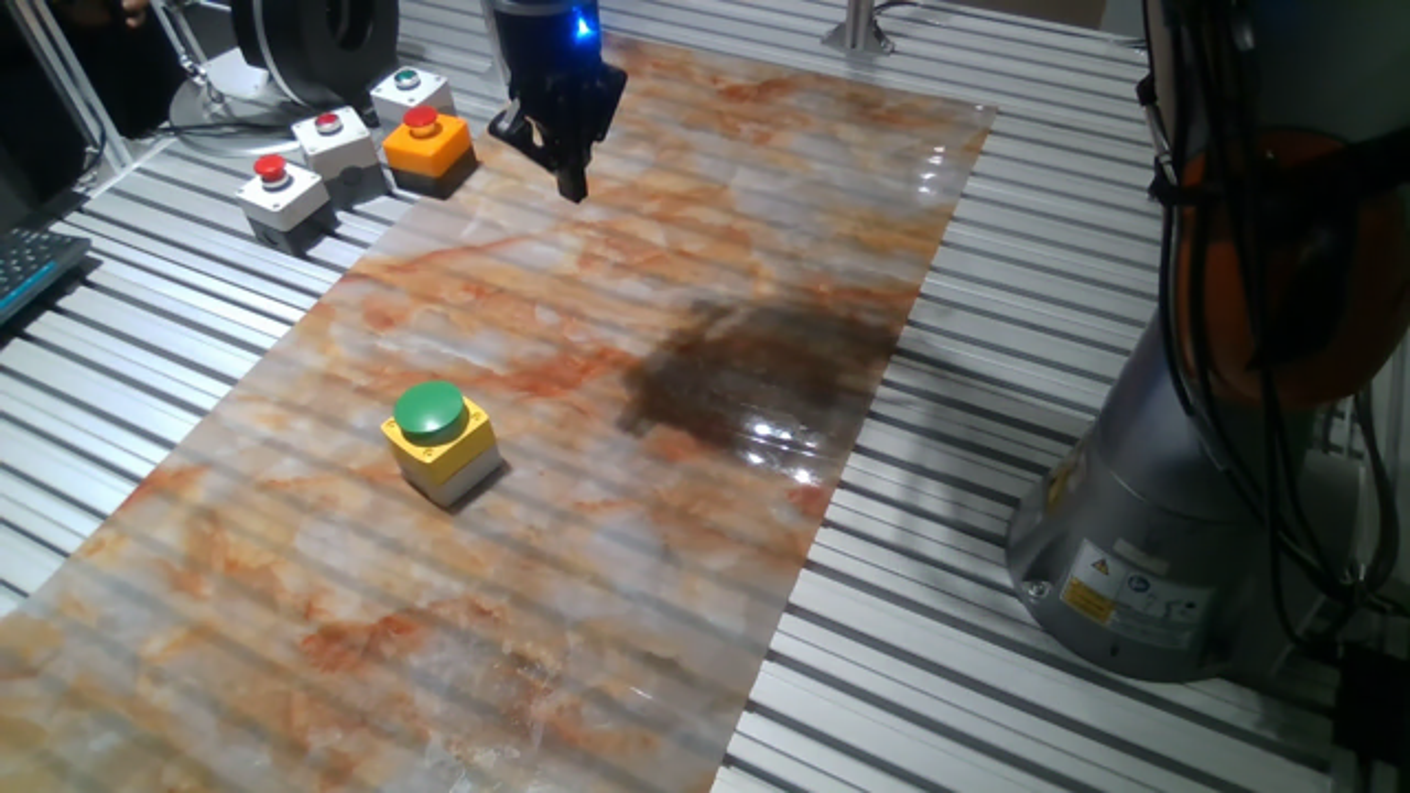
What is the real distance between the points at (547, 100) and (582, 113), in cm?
3.6
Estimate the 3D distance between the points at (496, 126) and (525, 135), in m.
0.022
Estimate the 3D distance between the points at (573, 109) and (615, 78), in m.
0.048
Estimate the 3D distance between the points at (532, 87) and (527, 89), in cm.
0.4
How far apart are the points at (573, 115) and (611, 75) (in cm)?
5.0
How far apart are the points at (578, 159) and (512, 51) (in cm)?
11.4
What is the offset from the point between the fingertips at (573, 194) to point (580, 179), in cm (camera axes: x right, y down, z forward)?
0.7, -1.0, -1.2
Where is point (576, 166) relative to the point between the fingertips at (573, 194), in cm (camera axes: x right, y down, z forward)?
0.4, -2.0, -1.9
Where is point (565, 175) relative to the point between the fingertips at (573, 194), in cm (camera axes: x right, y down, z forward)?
-0.3, -1.0, -3.0
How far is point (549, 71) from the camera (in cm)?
72.2
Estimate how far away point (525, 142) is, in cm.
75.5
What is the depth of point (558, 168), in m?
0.804
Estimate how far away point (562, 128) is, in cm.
77.2
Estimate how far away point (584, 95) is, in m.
0.769
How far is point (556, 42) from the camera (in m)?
0.707
